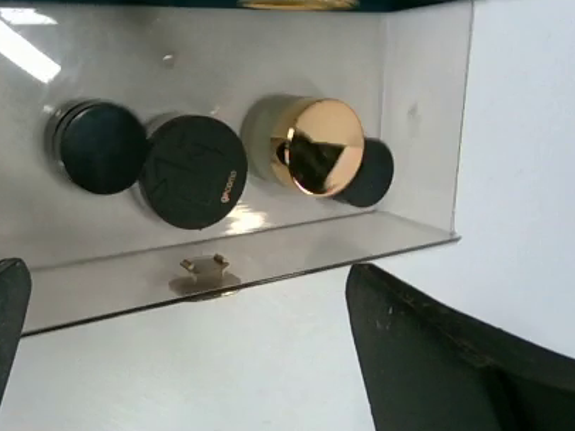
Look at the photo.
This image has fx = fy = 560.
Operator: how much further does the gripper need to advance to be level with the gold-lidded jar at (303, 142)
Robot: Roughly 138 millimetres.
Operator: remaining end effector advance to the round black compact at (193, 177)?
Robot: About 119 millimetres, forward only.
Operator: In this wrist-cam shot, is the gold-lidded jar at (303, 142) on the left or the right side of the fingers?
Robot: Pretty sure it's right.
